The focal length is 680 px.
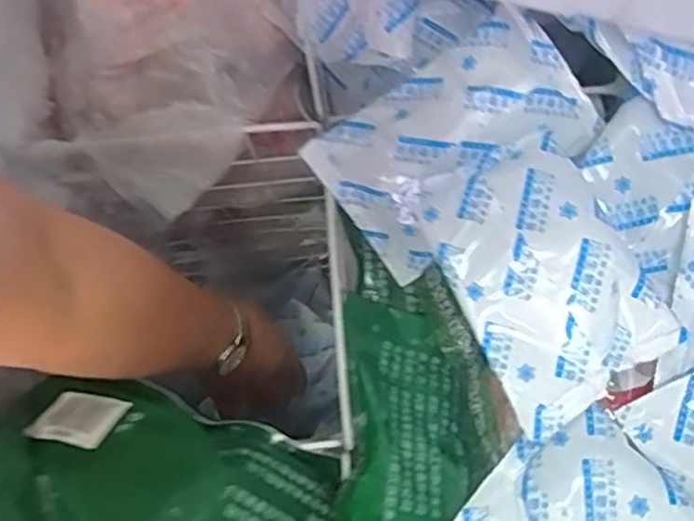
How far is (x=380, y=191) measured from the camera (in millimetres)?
409

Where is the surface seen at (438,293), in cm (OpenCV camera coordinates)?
(5.7, 2.0, 42.1)

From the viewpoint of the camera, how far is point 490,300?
13.93 inches

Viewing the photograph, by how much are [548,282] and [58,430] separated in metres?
0.27

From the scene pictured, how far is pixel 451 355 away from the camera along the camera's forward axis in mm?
412

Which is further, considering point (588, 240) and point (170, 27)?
point (170, 27)

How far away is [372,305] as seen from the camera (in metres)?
0.43

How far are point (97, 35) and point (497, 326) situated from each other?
29.2cm

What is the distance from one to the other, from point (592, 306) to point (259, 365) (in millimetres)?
286

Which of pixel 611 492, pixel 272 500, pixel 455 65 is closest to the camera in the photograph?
pixel 611 492

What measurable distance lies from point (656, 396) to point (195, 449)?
9.62 inches

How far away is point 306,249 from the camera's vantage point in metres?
0.73

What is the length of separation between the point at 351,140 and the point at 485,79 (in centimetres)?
8.4

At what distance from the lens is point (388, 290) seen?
437 mm

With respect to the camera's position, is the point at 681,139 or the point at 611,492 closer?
the point at 611,492

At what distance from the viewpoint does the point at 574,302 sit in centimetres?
34.5

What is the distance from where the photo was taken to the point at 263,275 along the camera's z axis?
808mm

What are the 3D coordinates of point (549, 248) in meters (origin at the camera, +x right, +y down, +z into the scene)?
(0.105, -0.006, 0.350)

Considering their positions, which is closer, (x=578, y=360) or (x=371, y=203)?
(x=578, y=360)

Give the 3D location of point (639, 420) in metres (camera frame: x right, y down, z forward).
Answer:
(0.154, 0.084, 0.355)

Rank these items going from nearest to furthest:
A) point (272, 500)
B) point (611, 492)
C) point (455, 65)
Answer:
1. point (611, 492)
2. point (272, 500)
3. point (455, 65)

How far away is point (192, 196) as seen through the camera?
1.424 feet

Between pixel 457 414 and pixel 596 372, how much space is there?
0.09 metres
